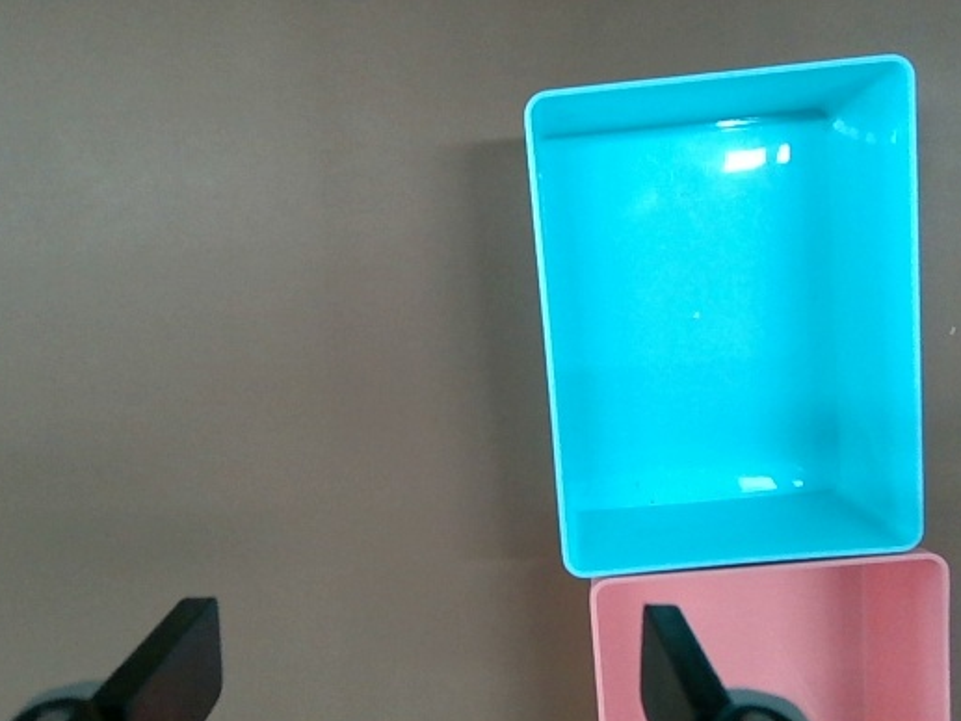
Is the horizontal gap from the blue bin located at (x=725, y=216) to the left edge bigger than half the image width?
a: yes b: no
a: yes

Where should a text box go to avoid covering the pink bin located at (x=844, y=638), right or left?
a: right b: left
b: left

